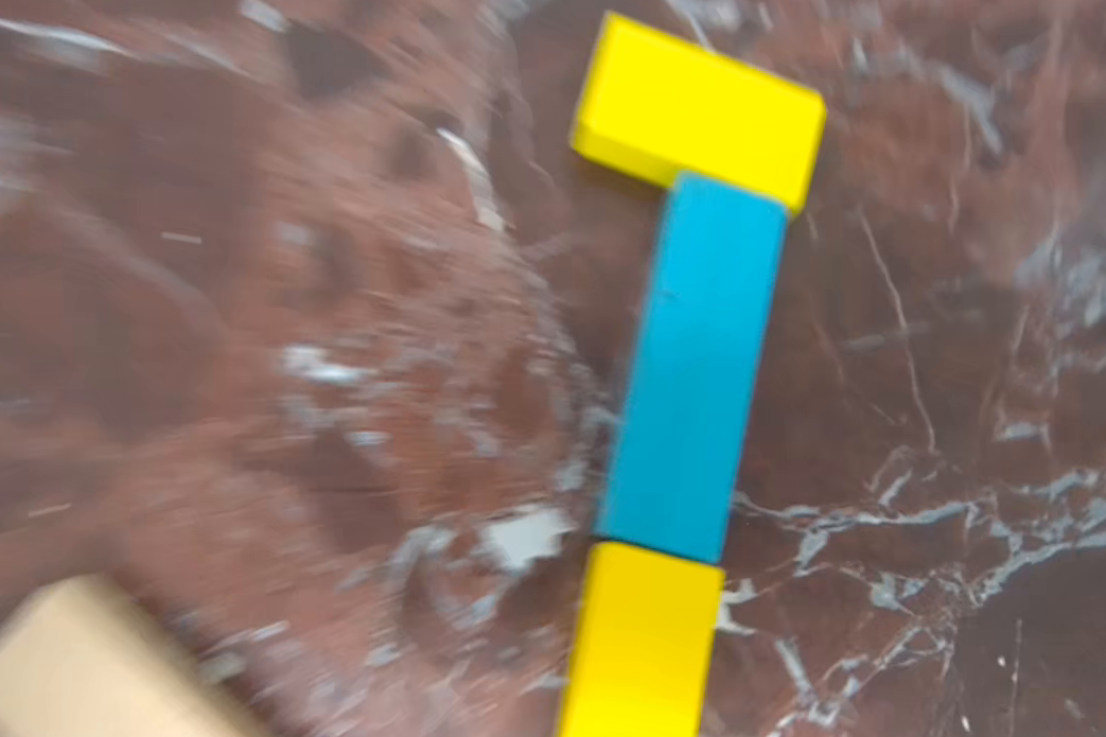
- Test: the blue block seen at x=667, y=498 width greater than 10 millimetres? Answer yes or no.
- yes
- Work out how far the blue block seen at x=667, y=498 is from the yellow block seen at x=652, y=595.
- about 22 millimetres
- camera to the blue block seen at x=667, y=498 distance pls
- about 174 millimetres
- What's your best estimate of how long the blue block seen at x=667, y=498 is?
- about 89 millimetres
